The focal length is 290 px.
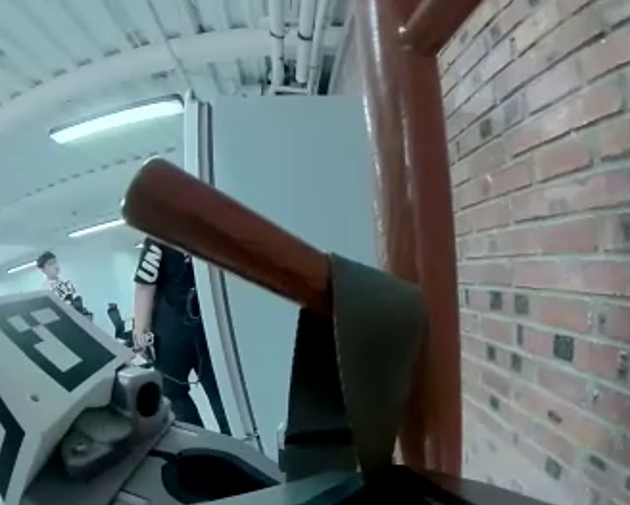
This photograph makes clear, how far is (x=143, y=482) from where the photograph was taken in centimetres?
10.3

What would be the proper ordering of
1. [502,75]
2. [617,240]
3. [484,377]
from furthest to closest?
[484,377] → [502,75] → [617,240]

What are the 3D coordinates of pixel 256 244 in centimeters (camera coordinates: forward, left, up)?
(9.7, 1.9, 0.3)

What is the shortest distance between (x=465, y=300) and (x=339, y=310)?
2.098ft

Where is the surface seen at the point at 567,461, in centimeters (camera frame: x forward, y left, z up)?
(27.3, -40.9, -32.9)

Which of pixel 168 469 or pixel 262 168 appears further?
pixel 262 168

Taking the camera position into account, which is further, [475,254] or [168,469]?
[475,254]

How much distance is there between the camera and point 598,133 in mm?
270

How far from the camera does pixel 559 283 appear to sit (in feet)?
1.119

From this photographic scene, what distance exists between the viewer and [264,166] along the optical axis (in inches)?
27.50

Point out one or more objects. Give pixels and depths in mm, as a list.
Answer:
- peg [225,233]: 93 mm

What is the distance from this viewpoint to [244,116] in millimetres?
705

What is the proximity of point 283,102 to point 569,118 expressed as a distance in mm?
598

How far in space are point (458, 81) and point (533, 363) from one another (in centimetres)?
63.8

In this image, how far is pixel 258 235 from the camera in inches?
3.87

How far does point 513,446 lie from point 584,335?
32.8 cm

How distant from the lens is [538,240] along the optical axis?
1.277 feet

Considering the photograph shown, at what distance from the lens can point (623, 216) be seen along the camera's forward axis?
23.8cm
